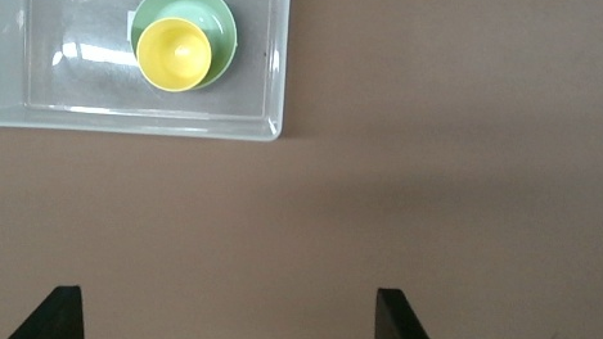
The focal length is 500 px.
Q1. Does the yellow cup need to be pushed right or left to be horizontally centred in the photo?
A) right
B) left
A1. A) right

Q2. Is a gripper opening of 10 cm wide enough to fit around the yellow cup?
A) Yes
B) No
A2. A) Yes

